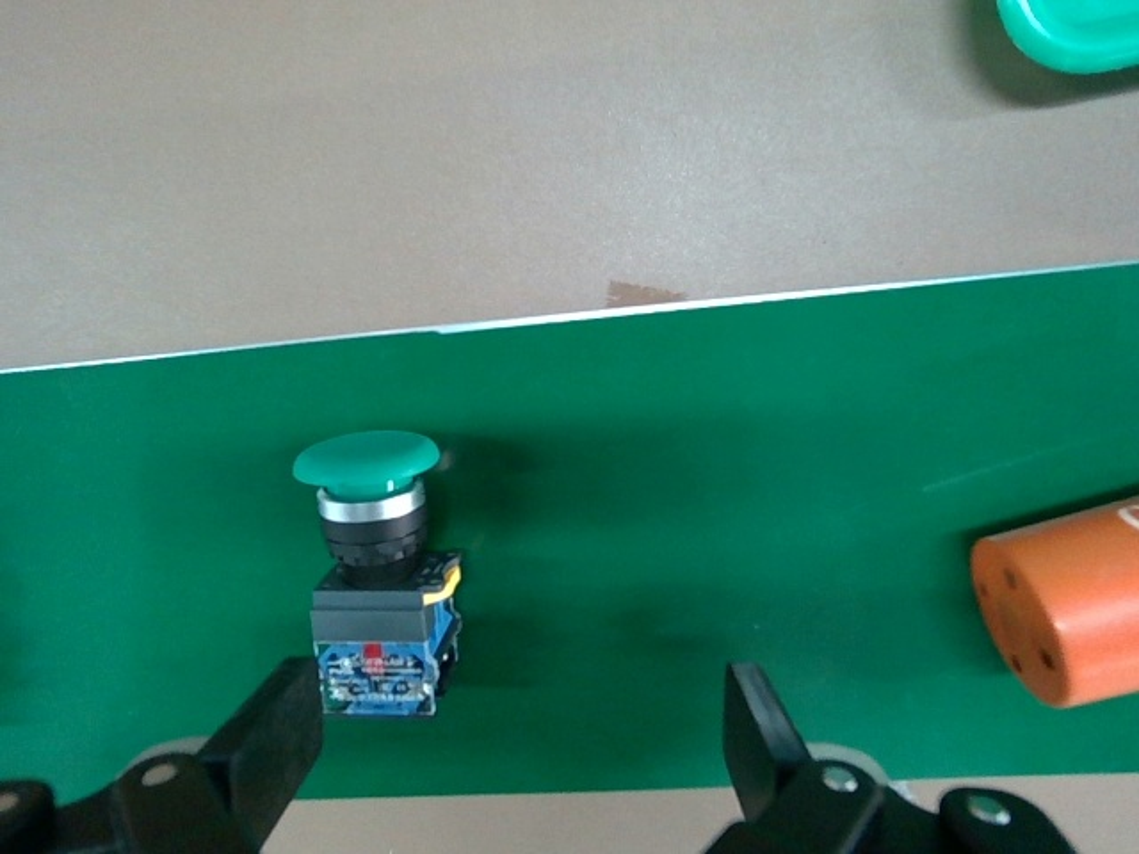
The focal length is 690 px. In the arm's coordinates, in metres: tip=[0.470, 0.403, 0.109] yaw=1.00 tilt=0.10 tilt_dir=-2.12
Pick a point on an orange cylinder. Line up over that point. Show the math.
Orange cylinder: pixel (1054, 582)
Spot straight below the gripper: (551, 609)
Gap right in the picture ≈ 0.125 m
Gap up in the picture ≈ 0.021 m
Picture right, in the arm's axes = (cos(yaw), sin(yaw)) = (cos(1.00), sin(1.00)) = (0.540, 0.841)
Picture up, in the arm's axes = (-sin(yaw), cos(yaw)) = (-0.841, 0.540)
Move = gap right · picture right + gap up · picture up = 0.125 · (0.540, 0.841) + 0.021 · (-0.841, 0.540) = (0.050, 0.116) m
Target = tip + move = (0.470, 0.403) + (0.050, 0.116) = (0.520, 0.519) m
Length of the move = √(0.050² + 0.116²) = 0.126 m
Lined up before moving (within 0.02 m)? 0.126 ≥ 0.02, so no
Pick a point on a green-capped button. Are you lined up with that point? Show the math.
Green-capped button: pixel (358, 467)
Spot straight below the gripper: (551, 609)
Gap right in the picture ≈ -0.043 m
Gap up in the picture ≈ 0.050 m
Picture right, in the arm's axes = (cos(yaw), sin(yaw)) = (cos(1.00), sin(1.00)) = (0.540, 0.841)
Picture up, in the arm's axes = (-sin(yaw), cos(yaw)) = (-0.841, 0.540)
Move = gap right · picture right + gap up · picture up = -0.043 · (0.540, 0.841) + 0.050 · (-0.841, 0.540) = (-0.065, -0.009) m
Target = tip + move = (0.470, 0.403) + (-0.065, -0.009) = (0.405, 0.394) m
Length of the move = √((-0.065)² + (-0.009)²) = 0.066 m
Lined up (within 0.02 m)? 0.066 ≥ 0.02, so no
